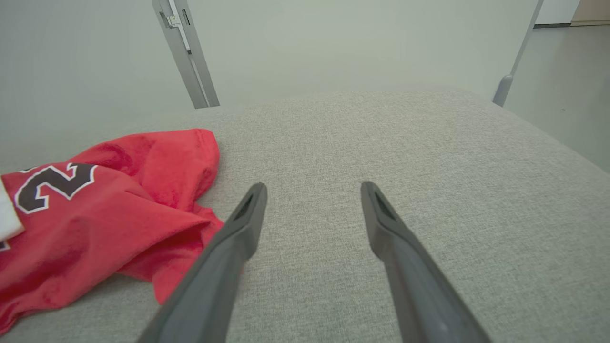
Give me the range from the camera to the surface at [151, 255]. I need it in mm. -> 154 millimeters
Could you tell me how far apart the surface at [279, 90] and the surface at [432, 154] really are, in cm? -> 55.0 centimeters
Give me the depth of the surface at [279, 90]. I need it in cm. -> 70.8 centimeters
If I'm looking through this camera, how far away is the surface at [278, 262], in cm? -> 17.0 centimeters
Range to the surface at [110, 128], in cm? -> 37.3 centimeters
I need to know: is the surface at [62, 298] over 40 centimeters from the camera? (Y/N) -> N
